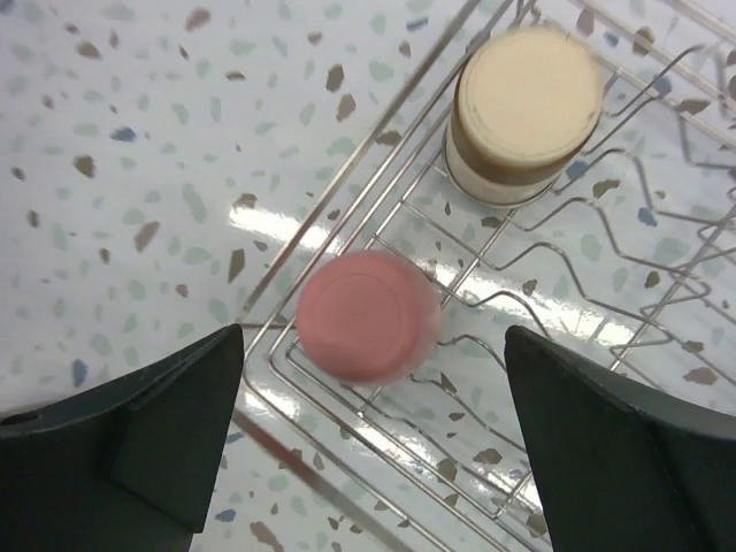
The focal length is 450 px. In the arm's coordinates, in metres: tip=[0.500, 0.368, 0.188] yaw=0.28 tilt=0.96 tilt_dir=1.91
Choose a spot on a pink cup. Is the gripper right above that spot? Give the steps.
Pink cup: at (369, 313)
Where the gripper would land: (381, 333)
Offset right in the picture: about -0.005 m
Offset up in the picture: about 0.008 m
Picture right, in the arm's axes = (cos(yaw), sin(yaw)) = (cos(0.28), sin(0.28)) = (0.961, 0.276)
Picture up, in the arm's axes = (-sin(yaw), cos(yaw)) = (-0.276, 0.961)
Move = offset right * picture right + offset up * picture up = -0.005 * (0.961, 0.276) + 0.008 * (-0.276, 0.961) = (-0.007, 0.006) m
Target = tip + move = (0.500, 0.368) + (-0.007, 0.006) = (0.493, 0.374) m
Length of the move = sqrt((-0.007)^2 + 0.006^2) = 0.009 m
Lined up (within 0.02 m)? 0.009 < 0.02, so yes
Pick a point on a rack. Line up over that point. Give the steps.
Rack: at (648, 194)
Where the gripper would land: (381, 333)
Offset right in the picture: about 0.174 m
Offset up in the picture: about 0.090 m
Picture right, in the arm's axes = (cos(yaw), sin(yaw)) = (cos(0.28), sin(0.28)) = (0.961, 0.276)
Picture up, in the arm's axes = (-sin(yaw), cos(yaw)) = (-0.276, 0.961)
Move = offset right * picture right + offset up * picture up = 0.174 * (0.961, 0.276) + 0.090 * (-0.276, 0.961) = (0.142, 0.135) m
Target = tip + move = (0.500, 0.368) + (0.142, 0.135) = (0.642, 0.503) m
Length of the move = sqrt(0.142^2 + 0.135^2) = 0.196 m
Lined up before moving (within 0.02 m)? 0.196 >= 0.02, so no
